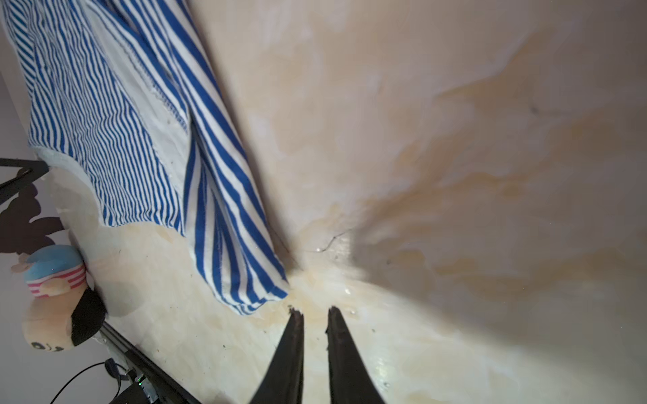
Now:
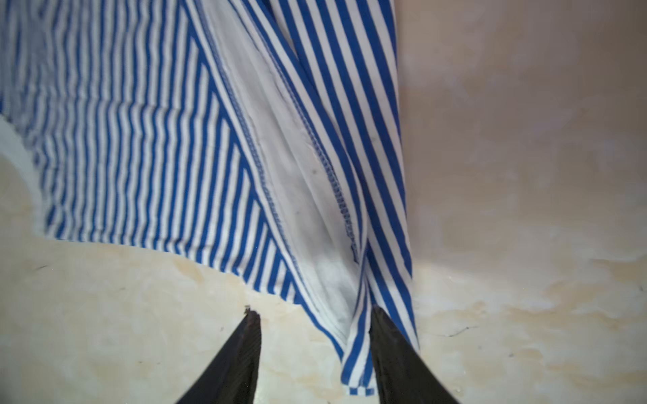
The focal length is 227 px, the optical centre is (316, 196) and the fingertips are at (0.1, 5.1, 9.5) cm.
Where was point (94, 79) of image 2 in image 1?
[87, 114]
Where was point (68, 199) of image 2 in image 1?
[107, 199]
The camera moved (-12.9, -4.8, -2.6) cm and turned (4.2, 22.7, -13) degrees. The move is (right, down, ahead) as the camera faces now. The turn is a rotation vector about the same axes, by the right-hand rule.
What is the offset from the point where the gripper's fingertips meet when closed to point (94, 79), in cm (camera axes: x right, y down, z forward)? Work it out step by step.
Match in image 1: (87, 114)
Lens distortion: small
With the camera's turn undone = (87, 114) rotated by (-4.2, -22.7, 13) degrees = (-159, -21)
Parallax in x = -159 - 94 = -253 px
Pixels from centre = -159 - 316 = -475 px
Depth = (focal length * move right - pixels from centre * move ahead) / parallax = (227 * (-12.9) - (-475) * (-2.6)) / (-253) = (-2928.3 - 1235) / (-253) = -4163.3 / (-253) = 16.5 cm
Right of the camera ~ -16.2 cm
Down from the camera ~ -7.9 cm
Offset = (right, down, depth) - fingertips = (-16.2, -7.9, 16.5) - (0.1, 5.1, 9.5) = (-16.3, -13.0, 7.0) cm
If I closed now, would that point be between the fingertips? no
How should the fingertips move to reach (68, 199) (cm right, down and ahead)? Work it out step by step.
Match in image 1: (107, 199)
Lens distortion: small
With the camera's turn undone = (107, 199) rotated by (-4.2, -22.7, 13) degrees = (-166, 127)
Parallax in x = -166 - 68 = -234 px
Pixels from centre = -166 - 316 = -482 px
Depth = (focal length * move right - pixels from centre * move ahead) / parallax = (227 * (-12.9) - (-482) * (-2.6)) / (-234) = (-2928.3 - 1253.2) / (-234) = -4181.5 / (-234) = 17.9 cm
Right of the camera ~ -19.7 cm
Down from the camera ~ 0.3 cm
Offset = (right, down, depth) - fingertips = (-19.7, 0.3, 17.9) - (0.1, 5.1, 9.5) = (-19.8, -4.8, 8.4) cm
If I closed now, would that point be between the fingertips? no
